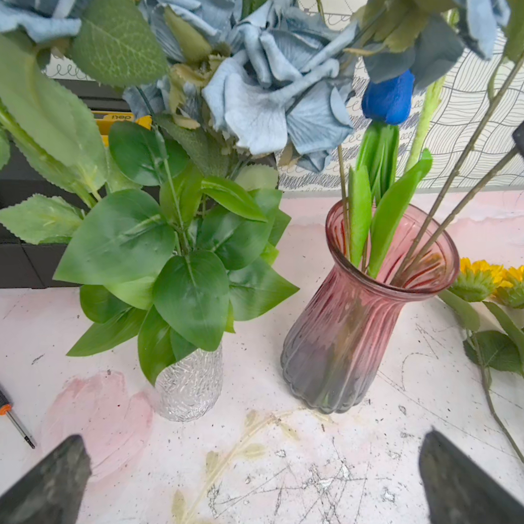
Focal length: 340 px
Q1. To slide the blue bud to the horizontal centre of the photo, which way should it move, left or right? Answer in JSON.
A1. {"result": "left"}

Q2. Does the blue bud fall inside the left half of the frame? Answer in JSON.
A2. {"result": "no"}

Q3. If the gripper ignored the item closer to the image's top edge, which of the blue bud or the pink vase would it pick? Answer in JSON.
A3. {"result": "the pink vase"}

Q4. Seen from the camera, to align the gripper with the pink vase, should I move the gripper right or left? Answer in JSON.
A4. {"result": "right"}

